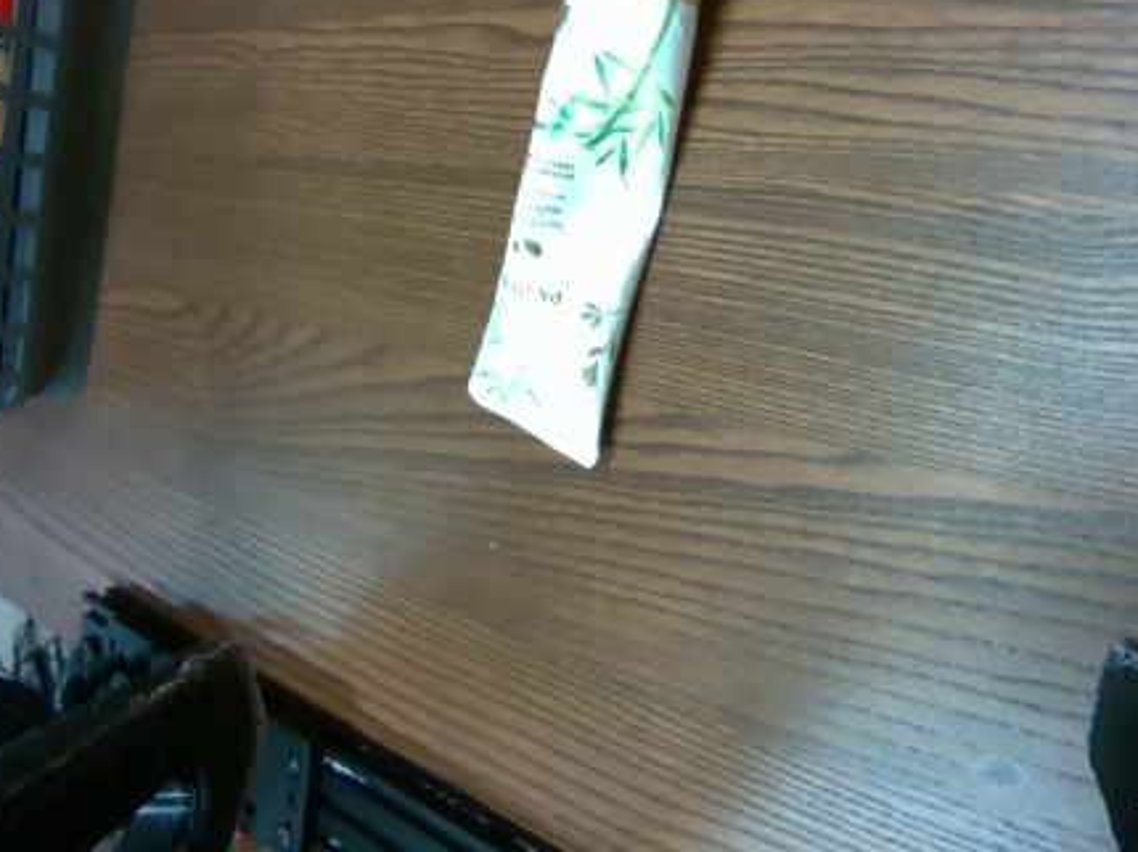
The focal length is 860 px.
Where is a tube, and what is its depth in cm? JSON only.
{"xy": [607, 123], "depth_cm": 32.2}
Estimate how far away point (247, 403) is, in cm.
49.8
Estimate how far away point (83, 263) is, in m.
0.574
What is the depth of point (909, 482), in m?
0.301
